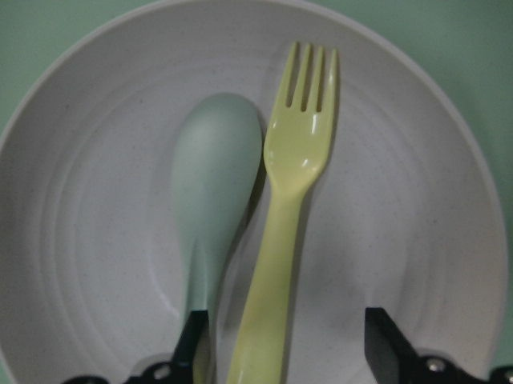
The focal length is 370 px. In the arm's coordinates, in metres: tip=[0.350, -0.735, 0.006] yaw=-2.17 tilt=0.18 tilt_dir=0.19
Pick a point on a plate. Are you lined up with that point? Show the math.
Plate: pixel (403, 236)
Going straight down, the gripper lands at: (285, 326)
Error right in the image ≈ 0.048 m
Error up in the image ≈ 0.040 m
Image right, in the arm's axes = (cos(yaw), sin(yaw)) = (cos(-2.17), sin(-2.17)) = (-0.564, -0.826)
Image up, in the arm's axes = (-sin(yaw), cos(yaw)) = (0.826, -0.564)
Move = error right * image right + error up * image up = 0.048 * (-0.564, -0.826) + 0.040 * (0.826, -0.564) = (0.006, -0.062) m
New position = tip + move = (0.350, -0.735) + (0.006, -0.062) = (0.356, -0.797) m
Distance to move = sqrt(0.006^2 + (-0.062)^2) = 0.062 m
Lined up (within 0.02 m)? 0.062 >= 0.02, so no
